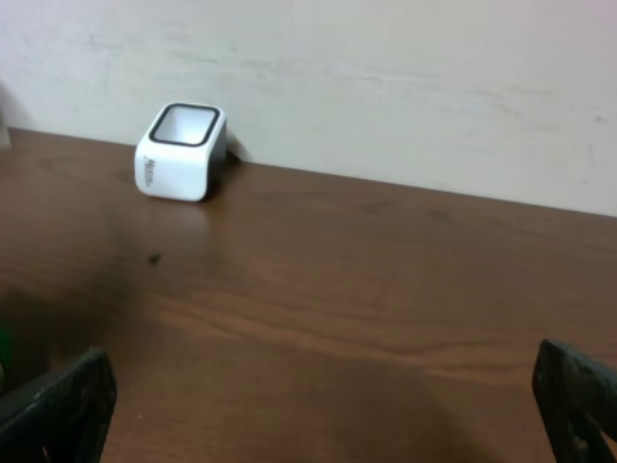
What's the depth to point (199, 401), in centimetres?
27.4 cm.
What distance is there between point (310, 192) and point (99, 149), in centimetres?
32.5 cm.
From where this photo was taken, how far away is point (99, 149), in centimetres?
61.9 cm.
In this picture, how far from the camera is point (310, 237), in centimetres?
46.2 cm.
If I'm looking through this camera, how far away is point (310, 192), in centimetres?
55.9 cm.
